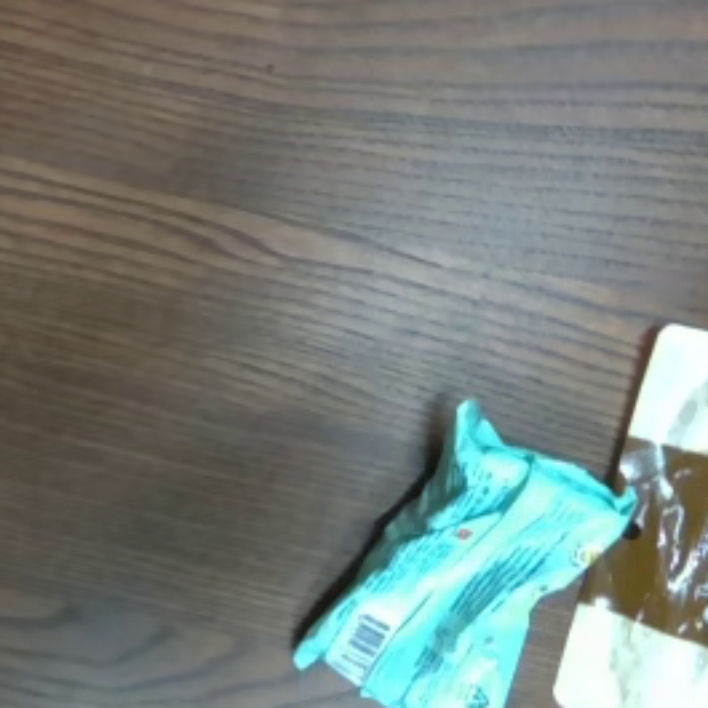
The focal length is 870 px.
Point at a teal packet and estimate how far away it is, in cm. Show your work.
Pixel: (511, 522)
Edge pixels: (386, 706), (544, 455)
Size in the image = √((544 - 386)² + (706 - 455)²) = 297 px
Real size ≈ 11.2 cm
Distance from the camera = focal length · real size / size in the image = 870 · 11.2 / 297 = 32.8 cm
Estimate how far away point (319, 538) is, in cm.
34.0
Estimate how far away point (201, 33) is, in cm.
31.6
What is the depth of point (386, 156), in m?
0.32
